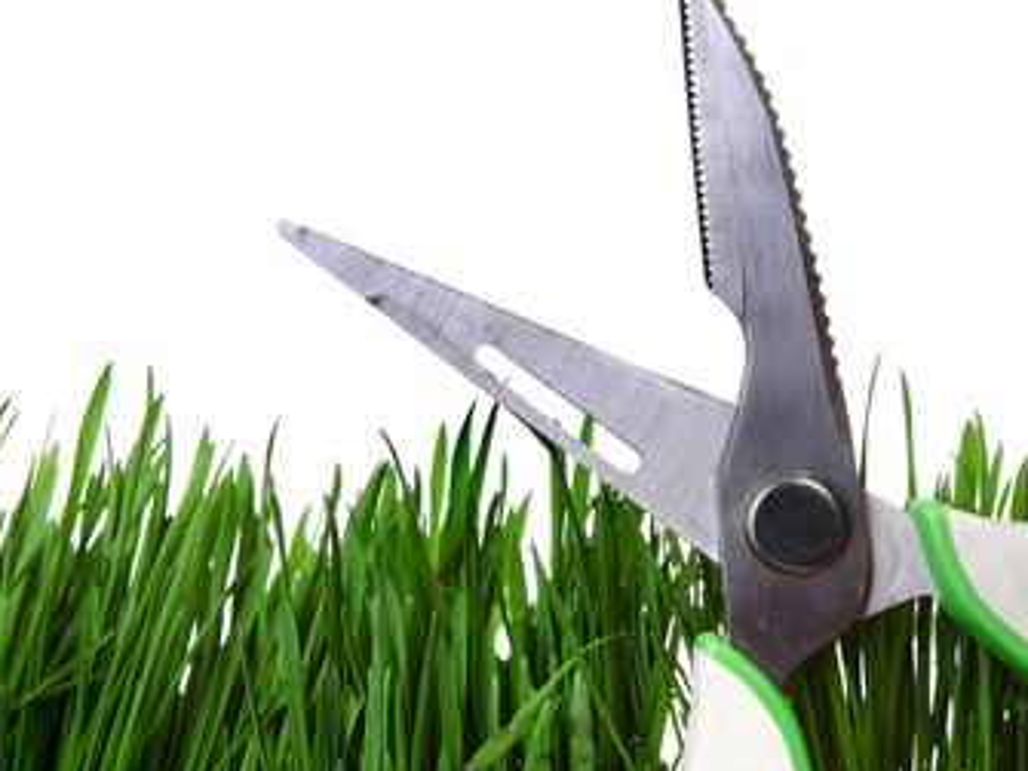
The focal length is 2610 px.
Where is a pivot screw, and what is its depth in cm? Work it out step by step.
Position in the image: (796, 526)
Opposite edges: (747, 523), (845, 526)
Span in pixels = √((845 − 747)² + (526 − 523)²) = 98 px
Real span ≈ 1.3 cm
Depth = focal length × real span ÷ span in pixels = 2610 × 1.3 ÷ 98 = 34.6 cm
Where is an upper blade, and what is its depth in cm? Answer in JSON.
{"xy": [780, 370], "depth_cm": 34.6}
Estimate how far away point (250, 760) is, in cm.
35.1
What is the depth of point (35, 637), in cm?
36.0
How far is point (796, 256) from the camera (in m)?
0.347
